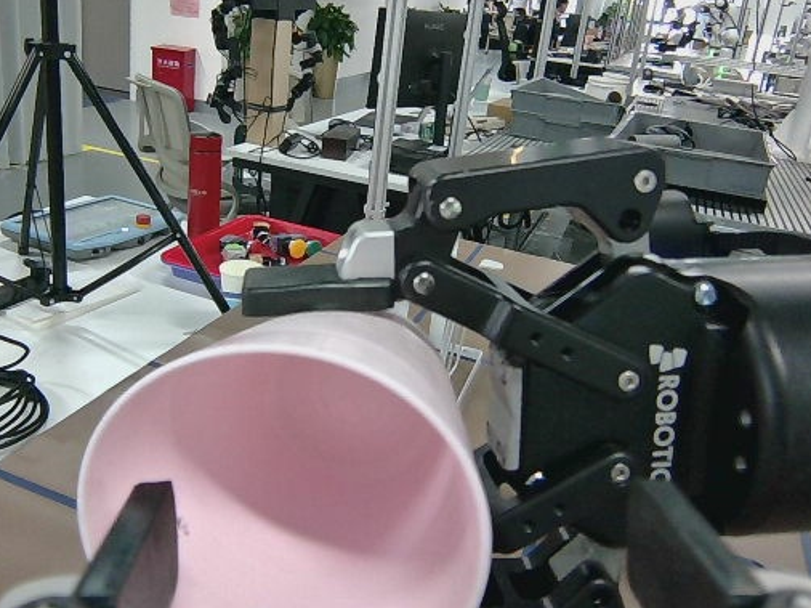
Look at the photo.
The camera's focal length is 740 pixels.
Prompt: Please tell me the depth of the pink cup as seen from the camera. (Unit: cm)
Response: 20.7

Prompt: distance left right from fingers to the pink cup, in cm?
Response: left: 2.5

